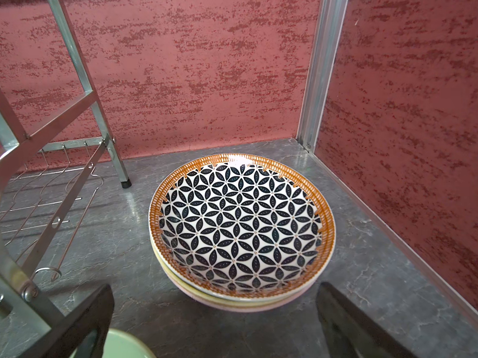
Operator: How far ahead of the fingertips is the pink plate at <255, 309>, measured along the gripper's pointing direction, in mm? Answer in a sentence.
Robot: In the pointing direction, the distance still to close between the jaws and the pink plate at <255, 309> is 42 millimeters.
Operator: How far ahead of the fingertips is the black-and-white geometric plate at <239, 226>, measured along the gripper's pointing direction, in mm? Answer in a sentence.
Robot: In the pointing direction, the distance still to close between the jaws and the black-and-white geometric plate at <239, 226> is 140 millimeters.
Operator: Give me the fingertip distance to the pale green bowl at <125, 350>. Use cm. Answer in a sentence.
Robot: The straight-line distance between the gripper tips and the pale green bowl at <125, 350> is 6.9 centimeters.
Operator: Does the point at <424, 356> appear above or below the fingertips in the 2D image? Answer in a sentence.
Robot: In the 2D image, the point at <424, 356> is below the fingertips.
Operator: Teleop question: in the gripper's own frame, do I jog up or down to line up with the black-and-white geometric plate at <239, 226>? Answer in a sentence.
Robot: To aim directly at the black-and-white geometric plate at <239, 226>, the end effector must shift, in its own frame, down.
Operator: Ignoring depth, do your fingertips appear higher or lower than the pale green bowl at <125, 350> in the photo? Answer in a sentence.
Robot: The fingertips are higher in the photo.
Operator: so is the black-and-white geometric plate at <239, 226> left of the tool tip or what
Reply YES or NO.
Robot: NO
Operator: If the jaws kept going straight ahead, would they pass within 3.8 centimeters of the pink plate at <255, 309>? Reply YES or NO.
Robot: NO
